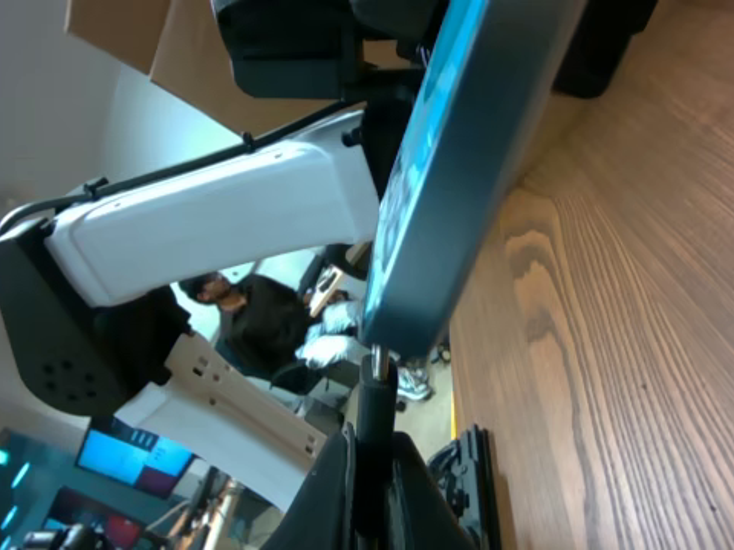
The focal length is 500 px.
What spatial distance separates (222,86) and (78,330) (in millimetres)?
613

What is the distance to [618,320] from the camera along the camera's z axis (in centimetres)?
46.6

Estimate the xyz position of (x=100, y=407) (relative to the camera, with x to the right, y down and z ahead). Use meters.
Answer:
(-0.163, 0.081, 0.303)

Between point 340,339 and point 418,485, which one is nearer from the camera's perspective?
point 418,485

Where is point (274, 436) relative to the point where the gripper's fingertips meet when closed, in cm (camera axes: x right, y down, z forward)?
(-6.8, 8.3, 26.8)

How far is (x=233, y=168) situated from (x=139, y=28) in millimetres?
711

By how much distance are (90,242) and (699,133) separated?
0.542m

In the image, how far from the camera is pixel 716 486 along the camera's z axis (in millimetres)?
318

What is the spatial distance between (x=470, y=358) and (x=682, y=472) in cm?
35.1

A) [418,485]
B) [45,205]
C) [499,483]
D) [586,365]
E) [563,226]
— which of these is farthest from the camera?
[563,226]

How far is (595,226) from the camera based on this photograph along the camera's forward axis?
568mm

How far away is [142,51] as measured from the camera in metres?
0.808

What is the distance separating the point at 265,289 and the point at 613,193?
2.375m

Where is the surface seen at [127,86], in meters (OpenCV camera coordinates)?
(-1.379, -1.090, 2.855)

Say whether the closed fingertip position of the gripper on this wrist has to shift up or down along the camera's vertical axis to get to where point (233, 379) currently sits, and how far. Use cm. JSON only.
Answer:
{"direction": "down", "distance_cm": 4.2}

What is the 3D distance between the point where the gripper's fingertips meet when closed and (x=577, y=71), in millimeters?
109

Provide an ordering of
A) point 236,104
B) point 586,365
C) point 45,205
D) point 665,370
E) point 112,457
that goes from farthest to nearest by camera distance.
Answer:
point 112,457 > point 236,104 > point 586,365 > point 665,370 > point 45,205

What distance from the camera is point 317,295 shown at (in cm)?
253.2

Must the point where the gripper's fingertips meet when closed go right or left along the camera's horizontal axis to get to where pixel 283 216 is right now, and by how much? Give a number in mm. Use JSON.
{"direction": "left", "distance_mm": 42}

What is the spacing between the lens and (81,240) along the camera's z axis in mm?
260

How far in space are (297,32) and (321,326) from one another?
7.929ft

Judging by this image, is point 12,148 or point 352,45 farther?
point 12,148

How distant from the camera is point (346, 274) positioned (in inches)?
88.63

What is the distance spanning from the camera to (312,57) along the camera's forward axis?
217 mm

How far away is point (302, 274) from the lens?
2.713m

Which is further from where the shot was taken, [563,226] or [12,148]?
[12,148]

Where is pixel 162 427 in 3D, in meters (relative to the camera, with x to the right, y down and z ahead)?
(-0.137, 0.102, 0.334)
